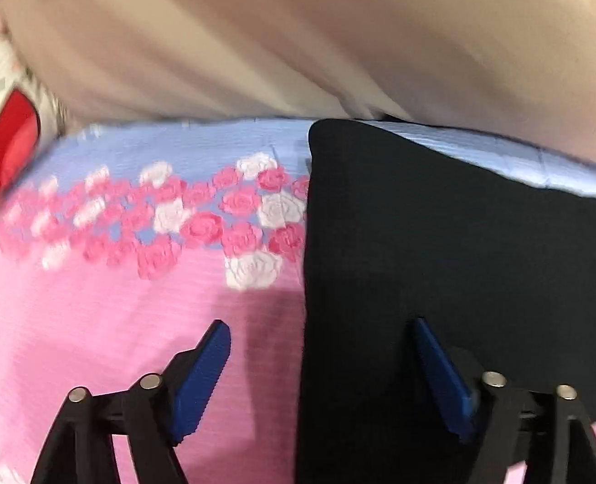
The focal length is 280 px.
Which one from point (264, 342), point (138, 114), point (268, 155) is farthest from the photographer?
point (138, 114)

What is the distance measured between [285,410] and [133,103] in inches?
14.94

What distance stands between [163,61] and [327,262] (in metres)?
0.280

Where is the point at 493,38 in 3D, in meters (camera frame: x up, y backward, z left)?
(0.163, -0.136, -0.148)

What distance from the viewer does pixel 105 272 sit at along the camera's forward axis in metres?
0.182

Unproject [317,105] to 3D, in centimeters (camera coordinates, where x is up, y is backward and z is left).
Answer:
(14.9, -28.4, -2.0)

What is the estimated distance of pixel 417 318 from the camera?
0.106 metres

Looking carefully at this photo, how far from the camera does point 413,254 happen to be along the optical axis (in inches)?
4.96

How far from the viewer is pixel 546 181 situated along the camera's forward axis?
23.0 centimetres

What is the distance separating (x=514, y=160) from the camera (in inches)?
9.80

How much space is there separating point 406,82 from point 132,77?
0.305 m

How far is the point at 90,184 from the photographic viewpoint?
0.265 meters

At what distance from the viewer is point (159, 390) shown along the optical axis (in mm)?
66

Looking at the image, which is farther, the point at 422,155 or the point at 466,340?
the point at 422,155

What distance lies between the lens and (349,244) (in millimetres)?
134

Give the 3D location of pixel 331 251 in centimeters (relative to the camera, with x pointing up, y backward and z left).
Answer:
(-0.4, -13.5, -1.6)

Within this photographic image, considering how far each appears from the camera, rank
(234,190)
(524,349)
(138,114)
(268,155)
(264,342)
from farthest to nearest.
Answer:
(138,114), (268,155), (234,190), (264,342), (524,349)

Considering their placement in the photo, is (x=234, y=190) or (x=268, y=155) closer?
(x=234, y=190)

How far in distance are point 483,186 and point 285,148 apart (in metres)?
0.187

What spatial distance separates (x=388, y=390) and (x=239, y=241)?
13.8cm

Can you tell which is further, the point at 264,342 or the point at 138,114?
the point at 138,114

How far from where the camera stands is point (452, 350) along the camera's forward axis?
0.077 m

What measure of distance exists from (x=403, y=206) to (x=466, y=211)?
39mm
